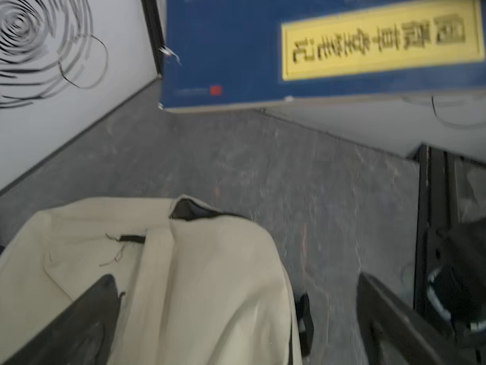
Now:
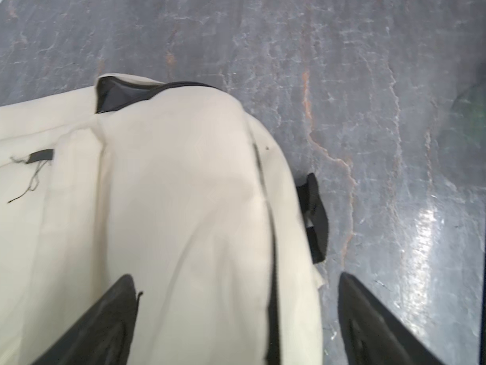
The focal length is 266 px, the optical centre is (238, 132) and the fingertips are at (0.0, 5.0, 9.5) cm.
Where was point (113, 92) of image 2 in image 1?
[182, 207]
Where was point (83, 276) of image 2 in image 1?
[154, 326]
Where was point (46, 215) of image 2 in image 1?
[137, 279]
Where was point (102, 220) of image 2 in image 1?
[169, 291]
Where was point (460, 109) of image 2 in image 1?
[397, 273]
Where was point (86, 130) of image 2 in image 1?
[167, 229]
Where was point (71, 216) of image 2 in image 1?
[153, 283]
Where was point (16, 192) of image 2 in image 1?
[106, 259]
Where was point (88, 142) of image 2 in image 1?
[167, 236]
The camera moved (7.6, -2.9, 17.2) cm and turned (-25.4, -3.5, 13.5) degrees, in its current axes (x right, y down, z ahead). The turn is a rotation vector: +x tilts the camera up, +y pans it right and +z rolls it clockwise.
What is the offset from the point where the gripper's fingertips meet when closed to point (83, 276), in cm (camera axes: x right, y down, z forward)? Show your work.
Same point in image 1: (154, 326)
Lens distortion: small
Without the rotation = (154, 326) rotated by (25.4, 3.5, -13.5) degrees = (211, 191)
Parallax in x = 211 - 83 = 128 px
Pixels from centre = 211 - 238 = -27 px
Depth = (focal length × move right - pixels from centre × move ahead) / parallax = (266 × 7.6 - (-27) × 17.2) / 128 = (2021.6 - (-464.4)) / 128 = 2486 / 128 = 19.4 cm
Right of the camera ≈ -11.4 cm
Down from the camera ≈ 9.8 cm
Offset = (right, down, depth) - fingertips = (-11.4, 9.8, 19.4) - (0.0, 5.0, 9.5) = (-11.4, 4.8, 9.9) cm
Would the fingertips close on that exact spot? no
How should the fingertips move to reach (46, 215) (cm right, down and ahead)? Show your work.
Same point in image 1: (137, 279)
Lens distortion: small
Without the rotation = (137, 279) rotated by (25.4, 3.5, -13.5) degrees = (186, 162)
Parallax in x = 186 - 46 = 140 px
Pixels from centre = 186 - 238 = -52 px
Depth = (focal length × move right - pixels from centre × move ahead) / parallax = (266 × 7.6 - (-52) × 17.2) / 140 = (2021.6 - (-894.4)) / 140 = 2916 / 140 = 20.8 cm
Right of the camera ≈ -15.0 cm
Down from the camera ≈ 6.1 cm
Offset = (right, down, depth) - fingertips = (-15.0, 6.1, 20.8) - (0.0, 5.0, 9.5) = (-15.0, 1.1, 11.3) cm
Would the fingertips close on that exact spot? no
